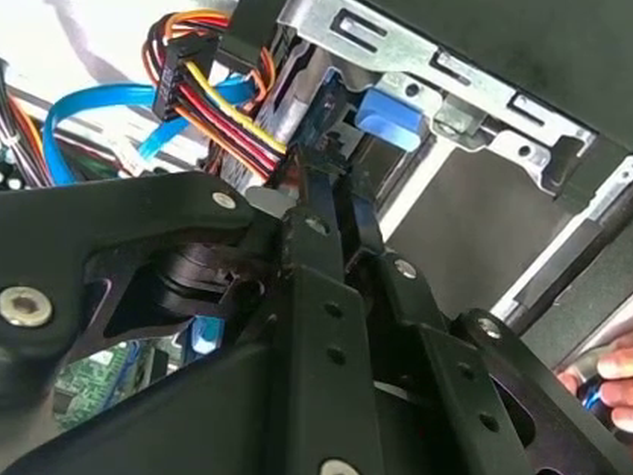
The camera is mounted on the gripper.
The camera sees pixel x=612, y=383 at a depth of 41.5 cm.
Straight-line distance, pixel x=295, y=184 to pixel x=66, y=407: 33.6 cm.
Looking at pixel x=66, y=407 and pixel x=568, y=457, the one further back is pixel x=66, y=407.
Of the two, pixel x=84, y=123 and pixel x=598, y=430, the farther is pixel x=84, y=123.
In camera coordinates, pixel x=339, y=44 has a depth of 13.3 cm.
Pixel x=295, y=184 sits 14.7 cm from the camera.
